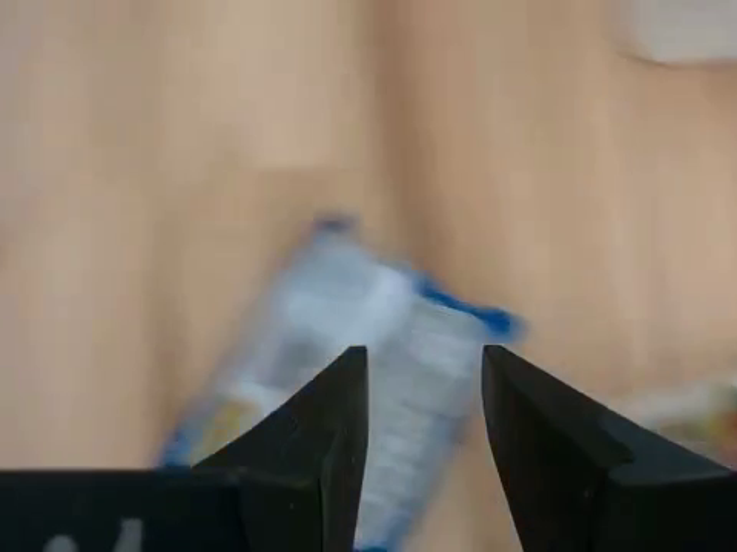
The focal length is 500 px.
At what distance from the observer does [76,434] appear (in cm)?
24.2

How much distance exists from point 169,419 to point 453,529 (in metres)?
0.150

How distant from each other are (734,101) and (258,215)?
284 mm

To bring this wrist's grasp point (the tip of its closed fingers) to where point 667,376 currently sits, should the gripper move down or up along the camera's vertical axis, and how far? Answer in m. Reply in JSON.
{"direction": "down", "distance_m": 0.035}

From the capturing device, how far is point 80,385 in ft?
0.805

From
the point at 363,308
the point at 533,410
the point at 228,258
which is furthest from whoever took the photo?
the point at 228,258

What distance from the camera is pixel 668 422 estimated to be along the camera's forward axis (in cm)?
25.4

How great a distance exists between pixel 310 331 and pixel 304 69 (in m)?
0.151

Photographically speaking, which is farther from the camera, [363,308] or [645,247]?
[645,247]

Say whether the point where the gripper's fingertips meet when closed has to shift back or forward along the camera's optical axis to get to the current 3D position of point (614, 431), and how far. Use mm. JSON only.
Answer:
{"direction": "back", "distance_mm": 42}

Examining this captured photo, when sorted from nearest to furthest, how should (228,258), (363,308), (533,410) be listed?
(533,410) < (363,308) < (228,258)

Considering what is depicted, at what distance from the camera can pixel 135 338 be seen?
250 millimetres

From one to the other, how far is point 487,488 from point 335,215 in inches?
6.28

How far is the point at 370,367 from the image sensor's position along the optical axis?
0.214 m

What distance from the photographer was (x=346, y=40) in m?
0.279

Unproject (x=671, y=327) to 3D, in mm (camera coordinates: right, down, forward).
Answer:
(165, 28, 264)

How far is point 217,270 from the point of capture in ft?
0.842

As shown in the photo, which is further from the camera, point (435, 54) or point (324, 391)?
point (435, 54)

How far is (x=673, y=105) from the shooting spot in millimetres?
284

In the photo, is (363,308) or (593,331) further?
(593,331)

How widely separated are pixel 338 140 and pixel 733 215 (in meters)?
0.227

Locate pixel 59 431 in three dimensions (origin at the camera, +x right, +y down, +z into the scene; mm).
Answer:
(-149, 75, 242)

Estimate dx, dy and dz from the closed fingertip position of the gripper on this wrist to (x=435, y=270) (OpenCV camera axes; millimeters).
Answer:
(21, -22, 153)

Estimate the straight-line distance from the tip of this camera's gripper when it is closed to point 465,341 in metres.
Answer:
0.118

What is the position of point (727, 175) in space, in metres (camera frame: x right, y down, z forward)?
(0.207, -0.058, 0.279)

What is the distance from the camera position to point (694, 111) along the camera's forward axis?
283 mm

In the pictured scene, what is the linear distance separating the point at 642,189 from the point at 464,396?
16.1cm
